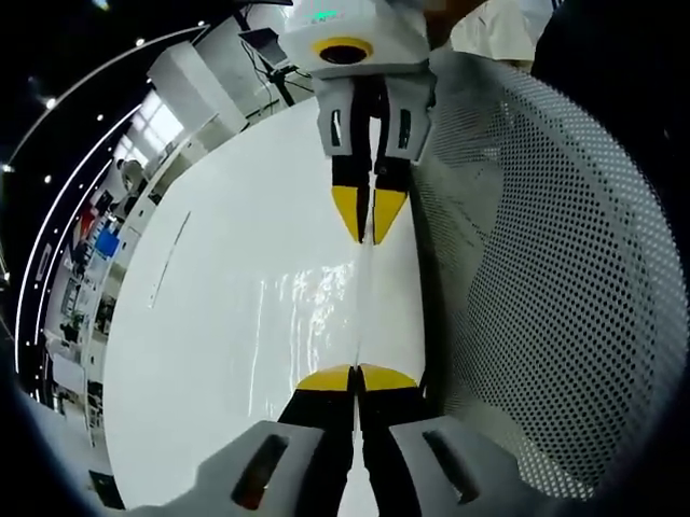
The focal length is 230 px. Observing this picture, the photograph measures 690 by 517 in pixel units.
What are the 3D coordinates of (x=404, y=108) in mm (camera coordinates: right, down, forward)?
(34, -95, 118)

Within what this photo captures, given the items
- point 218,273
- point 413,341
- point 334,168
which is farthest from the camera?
point 218,273

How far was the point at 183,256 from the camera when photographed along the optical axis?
0.419m

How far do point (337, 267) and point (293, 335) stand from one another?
0.290 ft

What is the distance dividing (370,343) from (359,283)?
0.062 m

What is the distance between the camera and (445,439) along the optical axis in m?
0.043

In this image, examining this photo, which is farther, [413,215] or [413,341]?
[413,215]

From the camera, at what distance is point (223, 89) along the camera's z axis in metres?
2.903

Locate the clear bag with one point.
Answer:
(325, 313)

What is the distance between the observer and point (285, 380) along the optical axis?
0.205m

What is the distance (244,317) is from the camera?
0.265m

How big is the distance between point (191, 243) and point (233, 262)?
8.28 inches

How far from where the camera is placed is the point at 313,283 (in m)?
0.252

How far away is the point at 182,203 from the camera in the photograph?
2.066ft

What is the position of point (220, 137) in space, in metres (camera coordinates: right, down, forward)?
(-2.223, -2.083, 3.014)

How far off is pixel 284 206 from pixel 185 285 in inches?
10.05

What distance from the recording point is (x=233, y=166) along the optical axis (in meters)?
0.561

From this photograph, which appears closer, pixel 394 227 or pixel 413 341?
pixel 413 341
